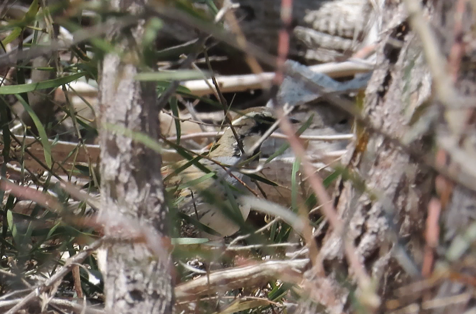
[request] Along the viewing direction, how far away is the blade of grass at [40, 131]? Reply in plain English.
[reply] That's 65.4 centimetres.
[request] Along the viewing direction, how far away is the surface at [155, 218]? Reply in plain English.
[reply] That's 48.2 centimetres.
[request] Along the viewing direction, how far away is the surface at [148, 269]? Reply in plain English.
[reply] That's 48.0 centimetres.
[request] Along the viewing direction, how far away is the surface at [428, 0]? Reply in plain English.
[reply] That's 46.6 centimetres.
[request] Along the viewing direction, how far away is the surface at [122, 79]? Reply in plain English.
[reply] That's 47.2 centimetres.
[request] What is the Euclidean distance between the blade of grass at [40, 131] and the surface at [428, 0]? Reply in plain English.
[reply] I'd say 33.8 centimetres.
